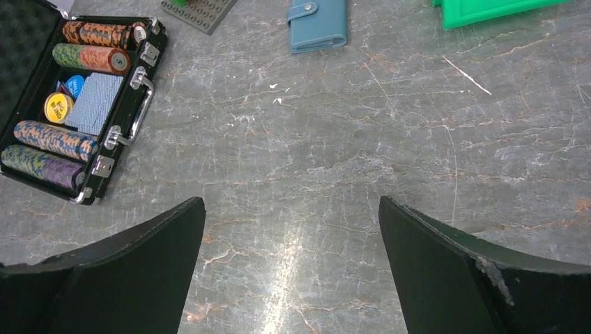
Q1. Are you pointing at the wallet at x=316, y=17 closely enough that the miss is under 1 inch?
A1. No.

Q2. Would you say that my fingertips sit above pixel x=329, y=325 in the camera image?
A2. Yes.

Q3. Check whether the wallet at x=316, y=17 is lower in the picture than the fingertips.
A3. No.

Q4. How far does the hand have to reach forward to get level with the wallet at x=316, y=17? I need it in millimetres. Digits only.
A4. 317

